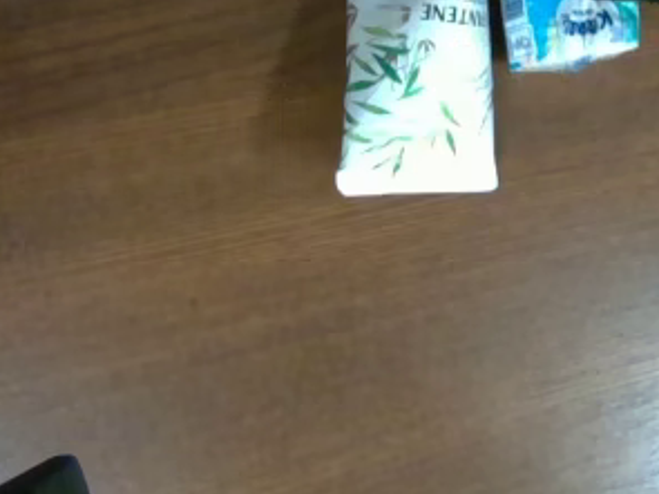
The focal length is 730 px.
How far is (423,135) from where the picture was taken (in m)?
0.270

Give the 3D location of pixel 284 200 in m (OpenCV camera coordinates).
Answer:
(-0.017, -0.019, 0.304)

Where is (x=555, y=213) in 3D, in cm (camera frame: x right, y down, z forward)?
(10.0, -1.5, 31.0)

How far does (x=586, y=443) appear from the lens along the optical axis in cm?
32.3

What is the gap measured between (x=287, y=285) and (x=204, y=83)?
87 millimetres

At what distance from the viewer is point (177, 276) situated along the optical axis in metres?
0.306

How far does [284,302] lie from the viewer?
1.014ft

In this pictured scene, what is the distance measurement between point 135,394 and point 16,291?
0.060m

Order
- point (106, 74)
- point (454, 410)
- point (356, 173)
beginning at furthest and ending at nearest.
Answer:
point (454, 410), point (106, 74), point (356, 173)

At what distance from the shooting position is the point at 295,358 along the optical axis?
0.312m

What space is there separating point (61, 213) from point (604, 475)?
0.857 feet

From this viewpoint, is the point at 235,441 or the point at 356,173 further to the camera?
the point at 235,441

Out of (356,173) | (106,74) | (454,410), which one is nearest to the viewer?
(356,173)

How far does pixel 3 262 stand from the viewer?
0.992 ft

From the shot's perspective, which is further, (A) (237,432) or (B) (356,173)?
(A) (237,432)

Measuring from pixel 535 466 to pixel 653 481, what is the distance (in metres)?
0.062

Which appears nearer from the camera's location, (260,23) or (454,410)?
(260,23)

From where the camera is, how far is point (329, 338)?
31.2cm

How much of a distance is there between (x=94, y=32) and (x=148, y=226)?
77mm

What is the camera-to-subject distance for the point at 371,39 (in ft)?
0.885

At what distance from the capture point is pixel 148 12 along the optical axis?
11.57 inches

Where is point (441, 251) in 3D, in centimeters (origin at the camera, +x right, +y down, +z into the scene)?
(4.8, 0.2, 31.0)

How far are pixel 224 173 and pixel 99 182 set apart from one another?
4.7 centimetres
